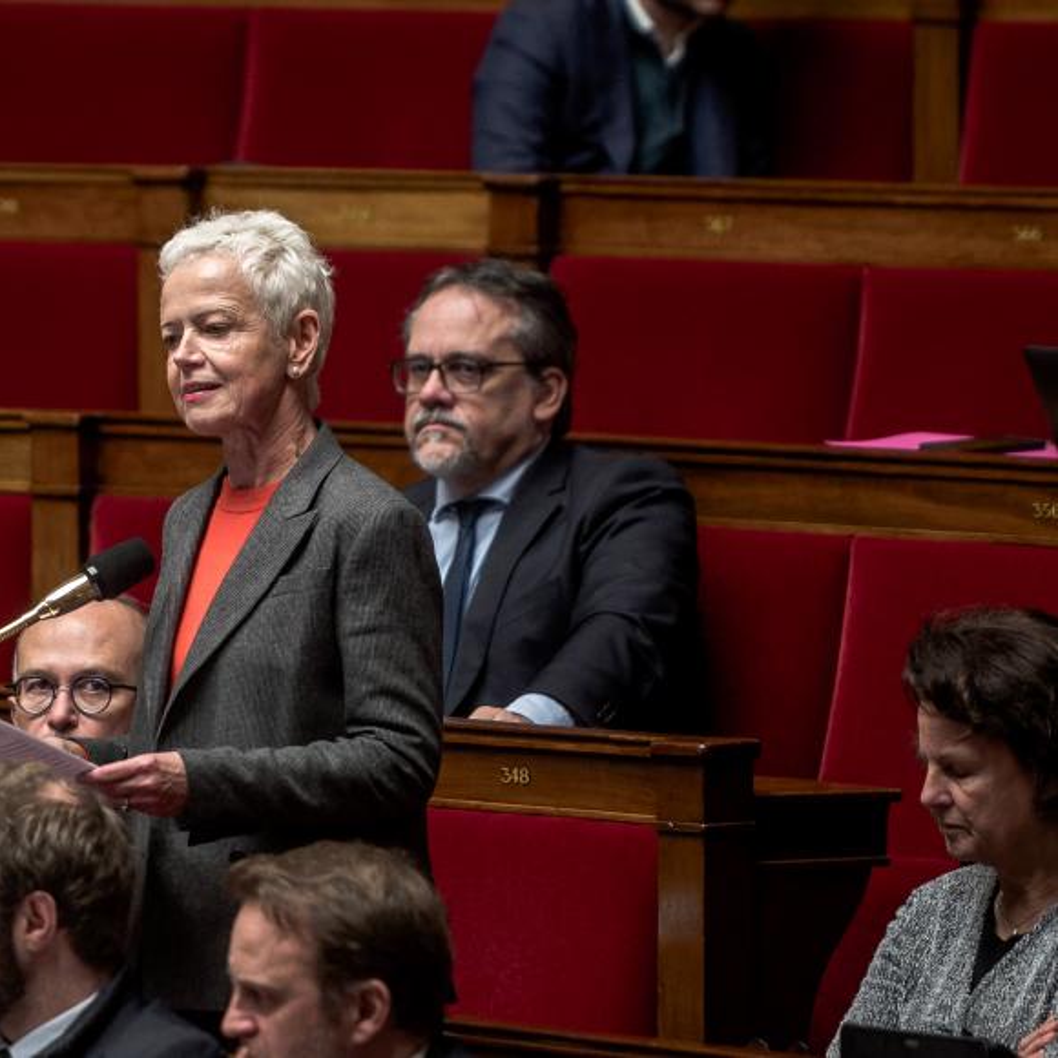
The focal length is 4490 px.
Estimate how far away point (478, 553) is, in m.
5.752
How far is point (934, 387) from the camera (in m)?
6.228
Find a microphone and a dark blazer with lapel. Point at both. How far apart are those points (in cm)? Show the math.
Microphone: pixel (101, 577), depth: about 422.6 cm
Dark blazer with lapel: pixel (287, 703), depth: about 424.8 cm
Gap in the image plane: about 21.3 cm
Depth gap = 424.8 - 422.6 = 2.2 cm
Total distance = sqrt(gap in the image plane^2 + depth gap^2) = sqrt(21.3^2 + 2.2^2) = 21.4 cm
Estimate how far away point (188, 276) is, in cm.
433.3
